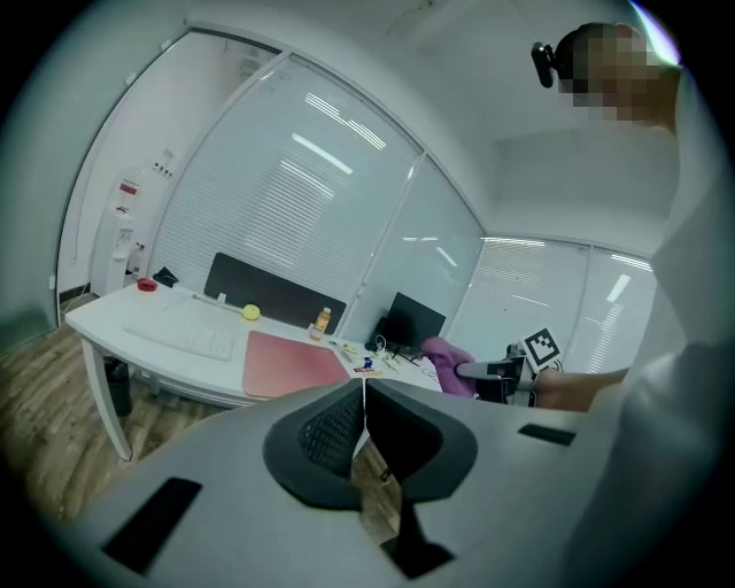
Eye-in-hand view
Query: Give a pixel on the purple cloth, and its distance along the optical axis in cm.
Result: column 442, row 354, 32.1 cm
